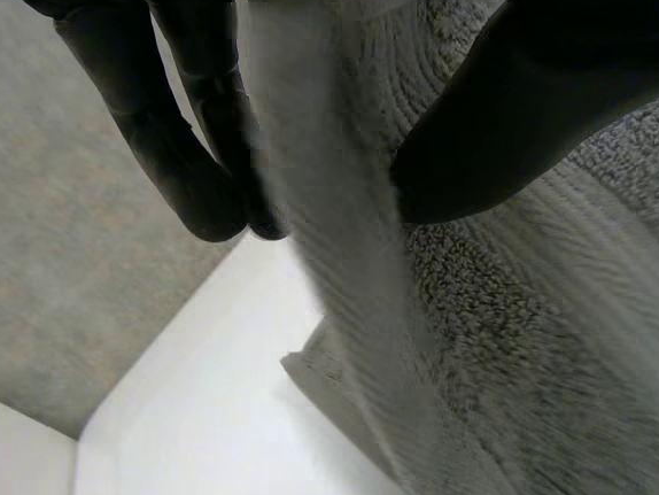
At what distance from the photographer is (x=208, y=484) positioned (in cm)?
33.5

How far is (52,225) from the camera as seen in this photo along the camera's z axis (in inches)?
22.51

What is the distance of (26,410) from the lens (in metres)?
0.583

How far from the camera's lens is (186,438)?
0.401 metres

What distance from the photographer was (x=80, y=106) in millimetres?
570

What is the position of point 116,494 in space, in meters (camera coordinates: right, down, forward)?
(-0.196, 0.227, 0.418)

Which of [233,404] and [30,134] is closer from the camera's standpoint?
[233,404]

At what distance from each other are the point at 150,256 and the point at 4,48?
0.964ft

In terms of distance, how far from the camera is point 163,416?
18.13 inches

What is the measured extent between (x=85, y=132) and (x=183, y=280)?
0.230 meters

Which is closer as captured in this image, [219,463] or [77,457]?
[219,463]

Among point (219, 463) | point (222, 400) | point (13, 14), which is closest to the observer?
point (219, 463)

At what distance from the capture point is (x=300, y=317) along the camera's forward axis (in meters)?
0.412

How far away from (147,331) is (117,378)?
0.073 metres

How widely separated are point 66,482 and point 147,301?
0.752 ft

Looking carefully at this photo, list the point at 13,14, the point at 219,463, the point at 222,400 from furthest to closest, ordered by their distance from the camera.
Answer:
1. the point at 13,14
2. the point at 222,400
3. the point at 219,463

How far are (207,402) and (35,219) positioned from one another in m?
0.339

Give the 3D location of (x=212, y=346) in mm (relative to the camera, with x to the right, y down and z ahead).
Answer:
(-126, 107, 494)

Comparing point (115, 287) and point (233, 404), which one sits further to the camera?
point (115, 287)

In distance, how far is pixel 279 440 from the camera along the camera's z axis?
31.4 centimetres

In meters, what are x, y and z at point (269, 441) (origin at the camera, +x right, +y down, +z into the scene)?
(-0.043, 0.138, 0.322)

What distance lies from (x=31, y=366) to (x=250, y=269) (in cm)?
30.6

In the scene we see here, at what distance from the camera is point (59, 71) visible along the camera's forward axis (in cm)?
55.5
